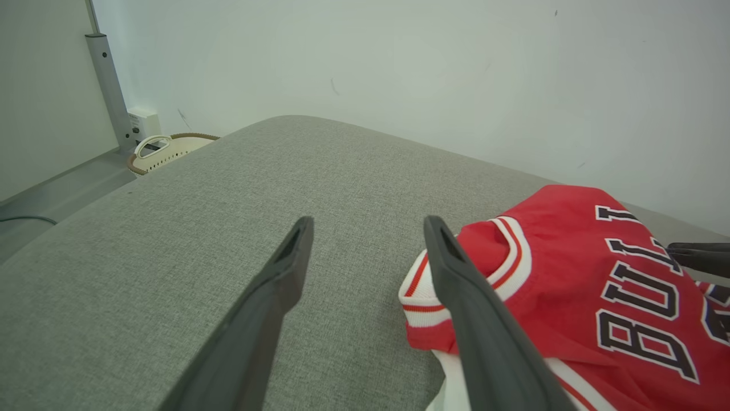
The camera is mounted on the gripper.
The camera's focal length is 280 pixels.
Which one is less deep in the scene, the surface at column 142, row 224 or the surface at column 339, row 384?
surface at column 339, row 384
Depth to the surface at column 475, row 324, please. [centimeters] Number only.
6.6
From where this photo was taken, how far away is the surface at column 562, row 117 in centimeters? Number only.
51.5
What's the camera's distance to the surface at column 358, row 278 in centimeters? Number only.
20.3
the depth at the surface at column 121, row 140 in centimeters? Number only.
72.8
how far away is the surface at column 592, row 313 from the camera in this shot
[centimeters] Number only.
17.1
